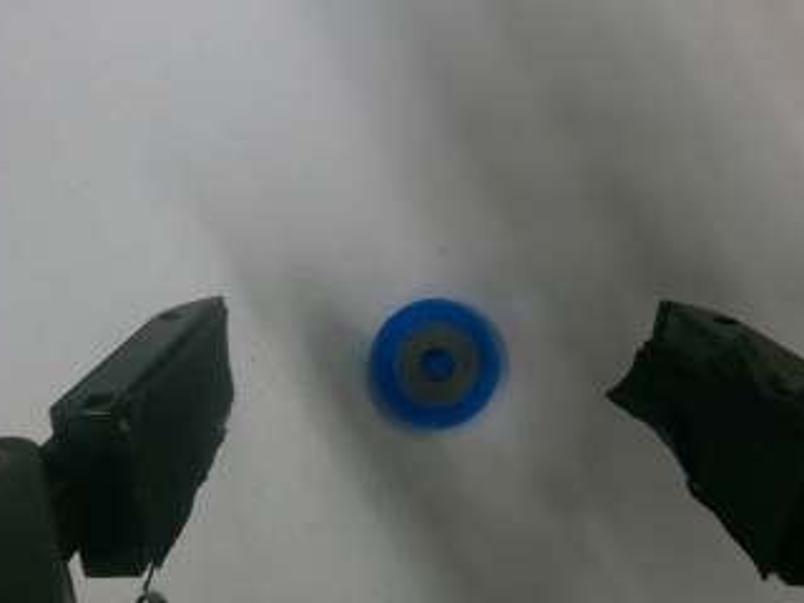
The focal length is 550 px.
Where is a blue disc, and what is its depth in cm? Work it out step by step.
Pixel: (435, 350)
Edges: (376, 335), (491, 392)
Apparent span = √((491 - 376)² + (392 - 335)²) = 128 px
Real span ≈ 2.9 cm
Depth = focal length × real span / apparent span = 550 × 2.9 / 128 = 12.5 cm
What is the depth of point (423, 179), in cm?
12.8
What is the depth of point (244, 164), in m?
0.128
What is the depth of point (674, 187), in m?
0.128
